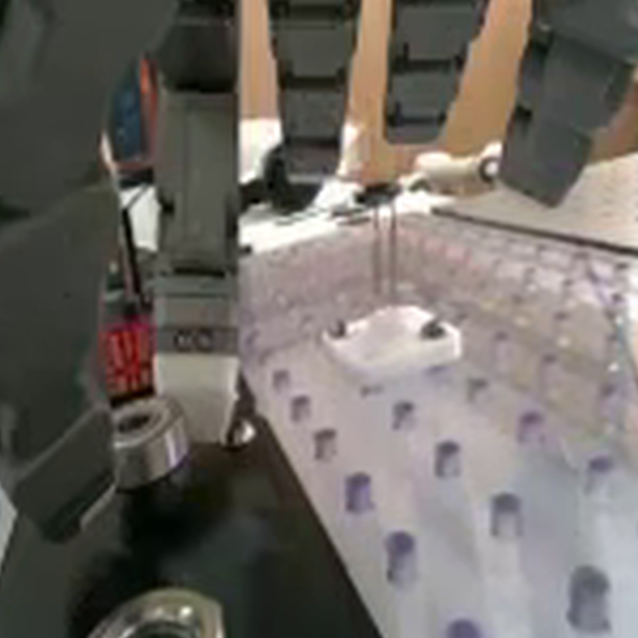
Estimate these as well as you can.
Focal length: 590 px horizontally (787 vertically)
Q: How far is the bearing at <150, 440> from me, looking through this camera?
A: It's roughly 12.4cm from the lens.
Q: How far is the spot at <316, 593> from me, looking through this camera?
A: It's roughly 10.0cm from the lens.
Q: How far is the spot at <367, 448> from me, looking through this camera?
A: It's roughly 15.8cm from the lens.
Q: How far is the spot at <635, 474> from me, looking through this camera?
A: It's roughly 13.0cm from the lens.
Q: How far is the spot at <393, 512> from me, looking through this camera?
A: It's roughly 13.2cm from the lens.
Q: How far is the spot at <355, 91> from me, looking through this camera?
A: It's roughly 254.2cm from the lens.
